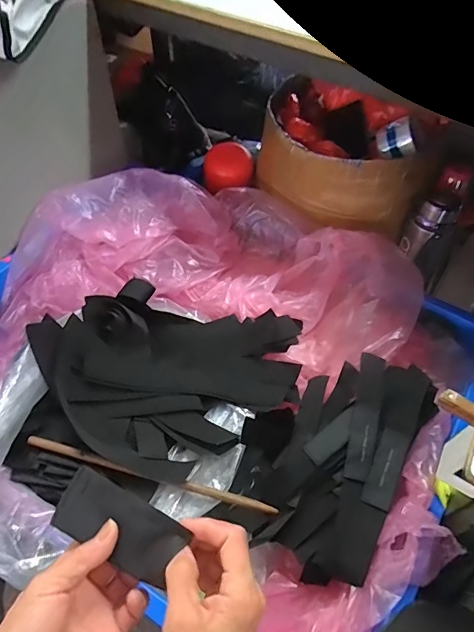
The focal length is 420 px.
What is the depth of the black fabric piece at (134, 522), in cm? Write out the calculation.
Edge pixels: (62, 494), (172, 560)
True span ≈ 9.6 cm
Span in pixels = √((172 - 62)² + (560 - 494)²) = 128 px
Depth = focal length × true span / span in pixels = 420 × 9.6 / 128 = 31.5 cm
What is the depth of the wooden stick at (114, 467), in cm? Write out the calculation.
Edge pixels: (28, 441), (279, 513)
True span ≈ 35.2 cm
Span in pixels = √((279 - 28)² + (513 - 441)²) = 261 px
Depth = focal length × true span / span in pixels = 420 × 35.2 / 261 = 56.6 cm
